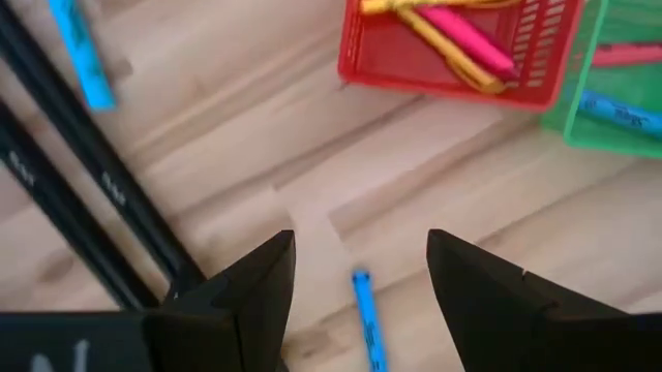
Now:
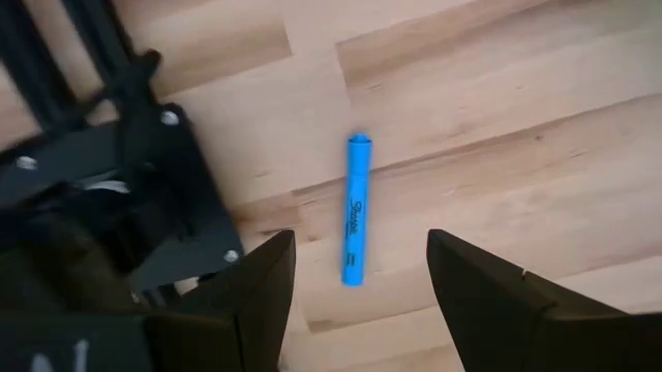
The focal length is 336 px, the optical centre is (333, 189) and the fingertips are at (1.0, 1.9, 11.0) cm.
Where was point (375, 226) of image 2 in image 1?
[389, 333]
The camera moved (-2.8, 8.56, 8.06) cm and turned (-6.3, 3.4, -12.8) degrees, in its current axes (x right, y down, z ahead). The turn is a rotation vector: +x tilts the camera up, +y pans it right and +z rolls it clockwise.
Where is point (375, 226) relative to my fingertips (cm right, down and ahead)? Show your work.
Same point in image 1: (389, 333)
Lens distortion: small
Without the rotation = (389, 333) rotated by (6.3, -3.4, 12.8) degrees = (339, 297)
Disparity in y = 297 - 226 = 71 px
Pixels from centre = 297 - 189 = 108 px
Depth = (focal length · move down - pixels from centre · move ahead) / disparity = (336 · 8.56 - 108 · 8.06) / 71 = (2876.16 - 870.48) / 71 = 2005.68 / 71 = 28.2 cm
Right of the camera = (x - centre x) · depth / focal length = (375 - 333) · 28.2 / 336 = 3.5 cm
Down from the camera = (y - centre y) · depth / focal length = (226 - 189) · 28.2 / 336 = 3.1 cm
From the fingertips = (right, down, depth) - fingertips = (3.5, 3.1, 28.2) - (1.0, 1.9, 11.0) = (2.5, 1.2, 17.2) cm
Between the fingers? no
